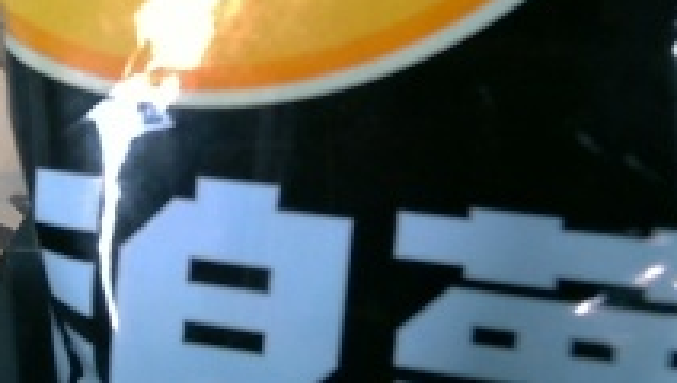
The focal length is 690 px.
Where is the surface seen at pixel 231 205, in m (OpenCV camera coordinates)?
(-0.010, 0.001, 0.062)

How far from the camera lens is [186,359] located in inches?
2.53

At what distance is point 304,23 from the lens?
6.0cm

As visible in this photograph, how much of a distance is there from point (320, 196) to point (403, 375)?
1.7 centimetres

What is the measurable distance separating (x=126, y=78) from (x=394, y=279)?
0.099ft

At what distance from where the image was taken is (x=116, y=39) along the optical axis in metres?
0.06

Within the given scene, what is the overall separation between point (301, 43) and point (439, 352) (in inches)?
1.16

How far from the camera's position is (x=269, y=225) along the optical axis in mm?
62

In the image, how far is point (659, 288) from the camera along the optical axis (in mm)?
63

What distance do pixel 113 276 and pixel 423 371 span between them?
0.03 metres

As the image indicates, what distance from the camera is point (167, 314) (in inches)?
2.51

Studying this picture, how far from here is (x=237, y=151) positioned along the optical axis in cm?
6.1

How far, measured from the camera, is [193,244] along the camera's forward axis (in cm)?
6.3

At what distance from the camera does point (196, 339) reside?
64mm

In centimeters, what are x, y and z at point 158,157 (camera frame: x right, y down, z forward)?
(-1.7, -0.3, 6.2)

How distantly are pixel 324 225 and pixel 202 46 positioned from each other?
0.02m

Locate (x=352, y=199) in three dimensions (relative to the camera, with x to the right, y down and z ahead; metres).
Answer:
(0.001, 0.001, 0.062)
